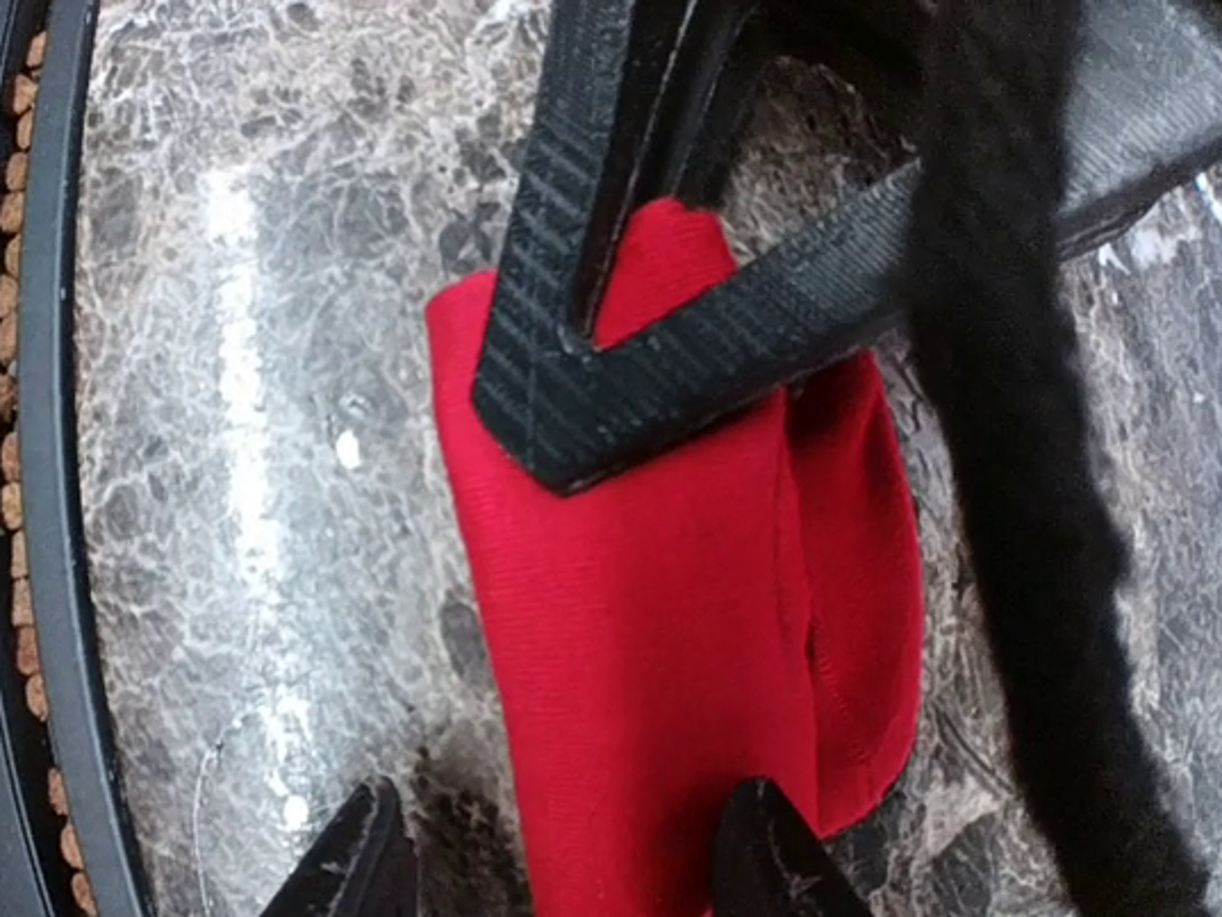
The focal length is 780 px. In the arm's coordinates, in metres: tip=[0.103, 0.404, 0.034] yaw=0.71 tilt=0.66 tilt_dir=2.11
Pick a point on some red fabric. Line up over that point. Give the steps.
Red fabric: pixel (702, 624)
Going straight down, the gripper lands at: (568, 820)
Error right in the picture ≈ 0.014 m
Error up in the picture ≈ 0.022 m
Picture right, in the arm's axes = (cos(yaw), sin(yaw)) = (cos(0.71), sin(0.71)) = (0.758, 0.652)
Picture up, in the arm's axes = (-sin(yaw), cos(yaw)) = (-0.652, 0.758)
Move = error right × picture right + error up × picture up = 0.014 × (0.758, 0.652) + 0.022 × (-0.652, 0.758) = (-0.004, 0.026) m
Goal = tip + move = (0.103, 0.404) + (-0.004, 0.026) = (0.099, 0.430) m
Length of the move = √((-0.004)² + 0.026²) = 0.026 m
Lined up before moving (within 0.02 m)? 0.026 ≥ 0.02, so no
